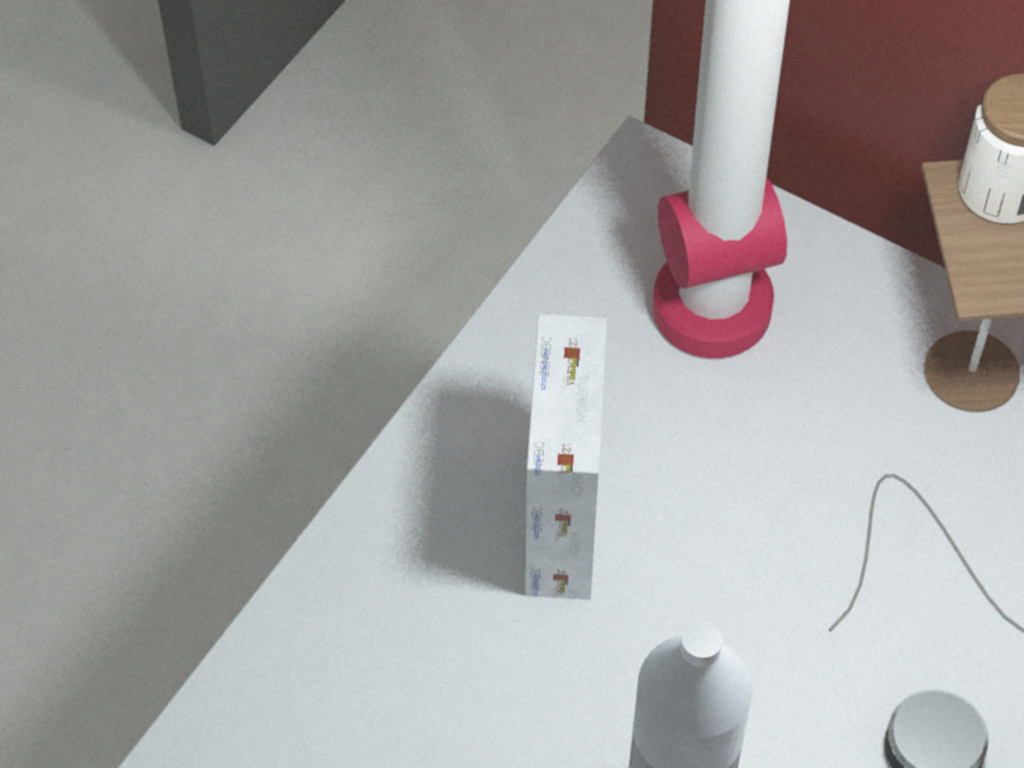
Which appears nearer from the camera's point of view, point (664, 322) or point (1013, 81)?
point (1013, 81)

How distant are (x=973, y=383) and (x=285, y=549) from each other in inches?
38.79

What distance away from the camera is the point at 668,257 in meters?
2.183

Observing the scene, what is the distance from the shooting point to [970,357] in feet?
7.315

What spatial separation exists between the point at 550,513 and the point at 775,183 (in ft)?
2.026

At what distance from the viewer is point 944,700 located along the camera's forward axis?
2.005 meters

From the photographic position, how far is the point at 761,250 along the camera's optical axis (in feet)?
6.991

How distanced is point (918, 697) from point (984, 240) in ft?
1.307

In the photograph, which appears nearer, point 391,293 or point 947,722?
point 947,722

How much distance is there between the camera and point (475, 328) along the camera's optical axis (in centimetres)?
225.7

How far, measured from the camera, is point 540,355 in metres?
1.975

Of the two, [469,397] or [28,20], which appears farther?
[28,20]

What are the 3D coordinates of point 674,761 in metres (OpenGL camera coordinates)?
(0.125, -0.291, -1.811)

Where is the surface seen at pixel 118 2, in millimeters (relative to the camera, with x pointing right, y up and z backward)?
(-561, 544, -3352)

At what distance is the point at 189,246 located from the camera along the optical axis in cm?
311.6

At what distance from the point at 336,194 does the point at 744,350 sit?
41.67 inches

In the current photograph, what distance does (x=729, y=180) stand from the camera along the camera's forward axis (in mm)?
2047
